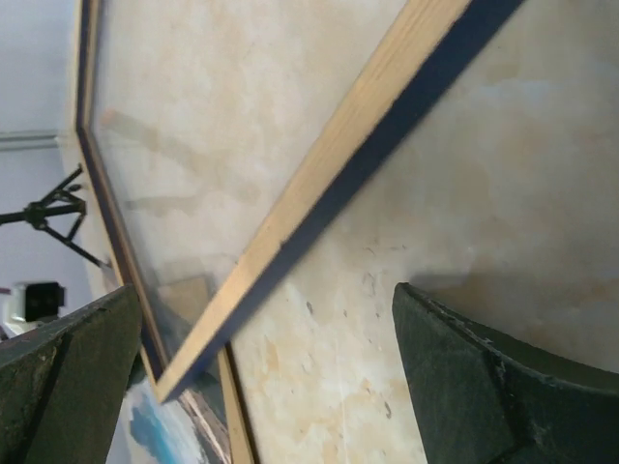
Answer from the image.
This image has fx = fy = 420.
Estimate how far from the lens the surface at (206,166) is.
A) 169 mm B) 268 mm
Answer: B
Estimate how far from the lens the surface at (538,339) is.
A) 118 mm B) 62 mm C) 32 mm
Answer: A
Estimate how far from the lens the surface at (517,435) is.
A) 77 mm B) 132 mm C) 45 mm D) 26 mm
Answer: A
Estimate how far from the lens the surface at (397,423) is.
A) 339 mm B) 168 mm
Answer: B
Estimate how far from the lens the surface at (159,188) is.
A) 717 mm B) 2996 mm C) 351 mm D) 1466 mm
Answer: C
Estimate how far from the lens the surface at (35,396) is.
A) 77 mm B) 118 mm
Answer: A
